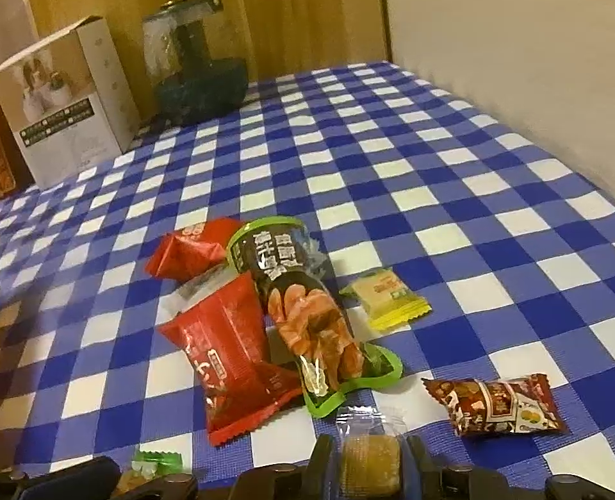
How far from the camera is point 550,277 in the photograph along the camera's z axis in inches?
9.23

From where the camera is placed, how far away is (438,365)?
202mm

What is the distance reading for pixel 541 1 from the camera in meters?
0.311

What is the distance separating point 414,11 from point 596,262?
469 mm

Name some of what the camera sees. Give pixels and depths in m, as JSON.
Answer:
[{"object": "white box", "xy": [69, 106], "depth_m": 0.530}, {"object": "long green-and-black bag", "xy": [306, 318], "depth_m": 0.202}, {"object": "big red packet", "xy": [236, 363], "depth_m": 0.195}, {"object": "smaller red packet", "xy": [191, 254], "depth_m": 0.290}, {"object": "green snack", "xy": [155, 462], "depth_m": 0.183}, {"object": "yellow packet", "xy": [386, 299], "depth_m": 0.232}]

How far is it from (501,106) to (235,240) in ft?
1.029

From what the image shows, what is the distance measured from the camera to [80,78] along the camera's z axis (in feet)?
1.695

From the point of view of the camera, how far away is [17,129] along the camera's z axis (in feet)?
1.747

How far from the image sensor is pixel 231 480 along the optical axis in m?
0.175

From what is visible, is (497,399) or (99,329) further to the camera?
(99,329)

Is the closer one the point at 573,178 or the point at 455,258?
the point at 455,258

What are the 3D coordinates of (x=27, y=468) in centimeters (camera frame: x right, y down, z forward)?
(-15.0, 10.4, 19.9)

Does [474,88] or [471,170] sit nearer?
[471,170]

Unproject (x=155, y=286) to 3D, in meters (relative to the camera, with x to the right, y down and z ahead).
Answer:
(-0.101, 0.021, 0.309)

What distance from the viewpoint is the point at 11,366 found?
27.5cm

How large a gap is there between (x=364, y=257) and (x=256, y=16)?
0.522m

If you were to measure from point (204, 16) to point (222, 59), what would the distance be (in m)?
0.065

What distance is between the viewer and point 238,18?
0.647 metres
